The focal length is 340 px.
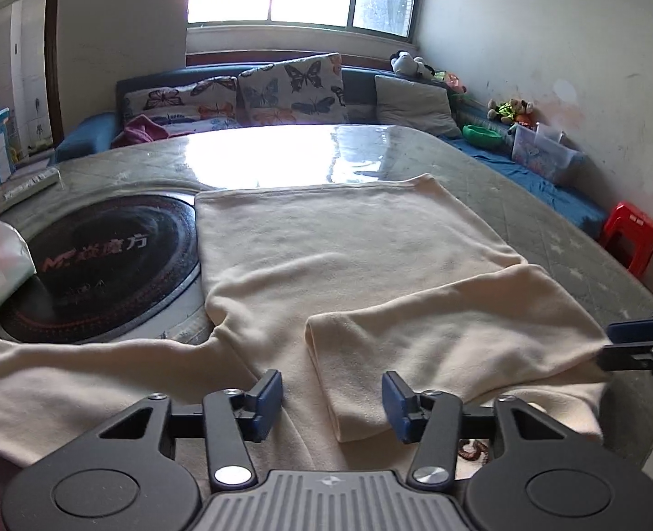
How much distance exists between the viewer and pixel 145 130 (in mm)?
1290

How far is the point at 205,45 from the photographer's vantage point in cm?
199.9

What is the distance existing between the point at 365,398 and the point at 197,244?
184mm

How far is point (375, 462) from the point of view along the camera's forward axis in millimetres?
137

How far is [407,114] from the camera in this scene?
205.9cm

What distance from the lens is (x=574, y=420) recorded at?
0.458 ft

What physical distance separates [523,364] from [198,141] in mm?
544

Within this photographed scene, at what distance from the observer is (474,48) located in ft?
6.99

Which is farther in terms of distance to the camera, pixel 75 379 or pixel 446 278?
pixel 446 278

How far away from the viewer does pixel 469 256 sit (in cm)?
28.8

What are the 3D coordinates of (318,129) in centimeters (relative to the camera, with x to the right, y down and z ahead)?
(-1.7, -25.8, 60.6)

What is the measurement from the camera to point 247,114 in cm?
168.5

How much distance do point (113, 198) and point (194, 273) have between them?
20.2 cm

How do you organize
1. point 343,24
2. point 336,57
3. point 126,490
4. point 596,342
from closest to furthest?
point 126,490
point 596,342
point 336,57
point 343,24

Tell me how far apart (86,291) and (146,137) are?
129.5 cm

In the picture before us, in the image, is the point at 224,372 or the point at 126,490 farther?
the point at 224,372

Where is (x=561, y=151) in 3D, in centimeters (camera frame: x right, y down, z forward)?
(135.9, -69.9, 154.9)

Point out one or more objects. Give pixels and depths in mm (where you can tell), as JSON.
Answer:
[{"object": "red stool", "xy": [629, 237]}, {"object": "cream sweater", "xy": [330, 257], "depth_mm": 264}, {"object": "round black hotplate", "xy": [102, 267], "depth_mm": 245}]
